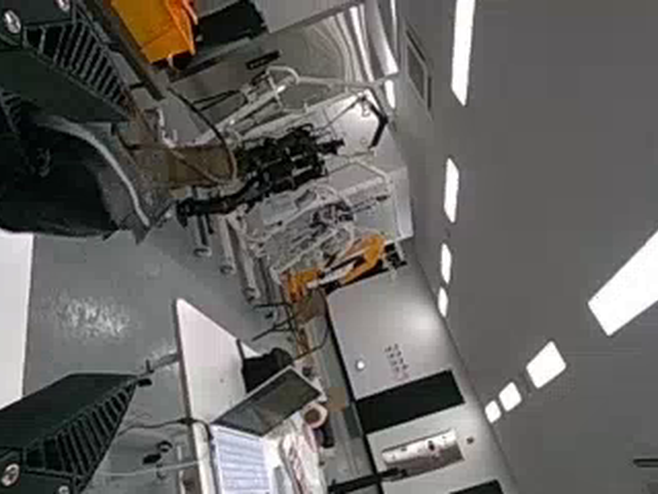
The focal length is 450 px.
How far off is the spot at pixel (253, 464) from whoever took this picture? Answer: 120.0 centimetres.
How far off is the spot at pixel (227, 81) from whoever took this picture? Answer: 491.1 centimetres.
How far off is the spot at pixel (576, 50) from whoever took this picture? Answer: 263.9 centimetres.
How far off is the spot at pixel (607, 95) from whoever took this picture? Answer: 252.3 centimetres.
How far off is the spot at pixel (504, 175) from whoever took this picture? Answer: 424.1 centimetres.
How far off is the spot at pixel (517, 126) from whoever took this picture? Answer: 367.1 centimetres.
